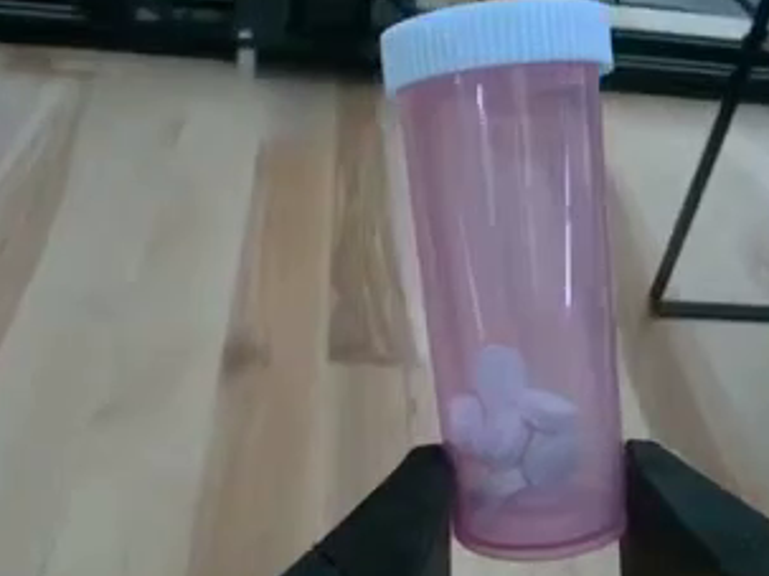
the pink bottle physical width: 21 millimeters.
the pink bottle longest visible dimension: 62 millimeters.
